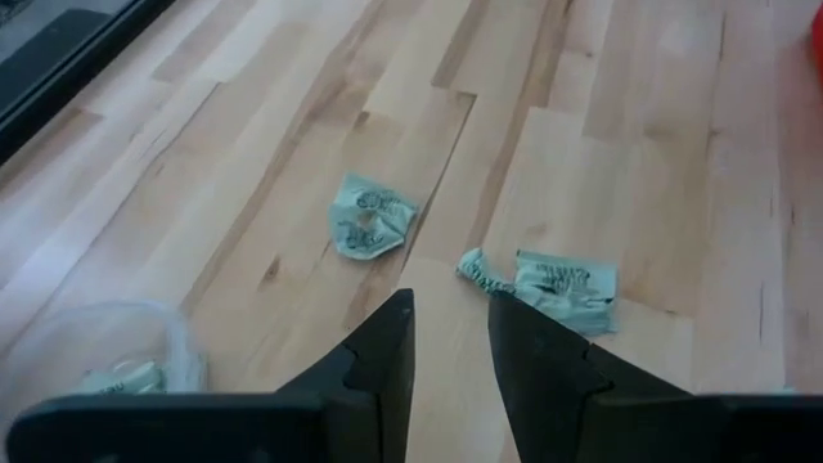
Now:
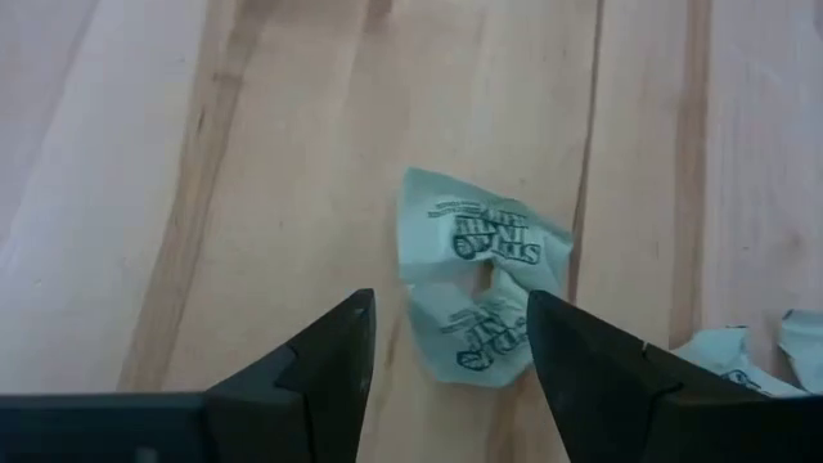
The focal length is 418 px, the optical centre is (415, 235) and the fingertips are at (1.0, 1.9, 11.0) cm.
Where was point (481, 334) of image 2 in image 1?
[358, 232]
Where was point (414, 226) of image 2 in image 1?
[343, 195]
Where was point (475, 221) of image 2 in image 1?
[372, 196]
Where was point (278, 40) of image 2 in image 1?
[318, 129]
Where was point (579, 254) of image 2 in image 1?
[424, 217]
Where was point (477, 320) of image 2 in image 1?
[360, 229]
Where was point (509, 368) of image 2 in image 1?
[370, 252]
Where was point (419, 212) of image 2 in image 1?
[348, 191]
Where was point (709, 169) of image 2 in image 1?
[503, 190]
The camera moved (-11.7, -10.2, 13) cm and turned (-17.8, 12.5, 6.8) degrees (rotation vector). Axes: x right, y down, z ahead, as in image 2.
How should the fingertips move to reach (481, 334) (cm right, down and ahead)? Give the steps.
Match in image 1: (358, 232)
Lens distortion: small
Corrected for the turn = (358, 232) rotated by (17.8, -12.5, -6.8) degrees = (246, 107)
Shift in x = 246 - 481 = -235 px
Pixels from centre = 246 - 415 = -169 px
Depth = (focal length * move right - pixels from centre * move ahead) / shift = (418 * (-11.7) - (-169) * 13) / (-235) = (-4890.6 - (-2197)) / (-235) = -2693.6 / (-235) = 11.5 cm
Right of the camera = (x - centre x) * depth / focal length = (481 - 415) * 11.5 / 418 = 1.8 cm
Down from the camera = (y - centre y) * depth / focal length = (334 - 235) * 11.5 / 418 = 2.7 cm
Offset = (right, down, depth) - fingertips = (1.8, 2.7, 11.5) - (1.0, 1.9, 11.0) = (0.8, 0.8, 0.5) cm
Between the fingers? yes
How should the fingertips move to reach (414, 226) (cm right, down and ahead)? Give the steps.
Match in image 1: (343, 195)
Lens distortion: small
Corrected for the turn = (343, 195) rotated by (17.8, -12.5, -6.8) degrees = (219, 64)
Shift in x = 219 - 414 = -195 px
Pixels from centre = 219 - 415 = -196 px
Depth = (focal length * move right - pixels from centre * move ahead) / shift = (418 * (-11.7) - (-196) * 13) / (-195) = (-4890.6 - (-2548)) / (-195) = -2342.6 / (-195) = 12.0 cm
Right of the camera = (x - centre x) * depth / focal length = (414 - 415) * 12.0 / 418 = 0.0 cm
Down from the camera = (y - centre y) * depth / focal length = (226 - 235) * 12.0 / 418 = -0.3 cm
Offset = (right, down, depth) - fingertips = (0.0, -0.3, 12.0) - (1.0, 1.9, 11.0) = (-1.0, -2.2, 1.0) cm
Between the fingers? no
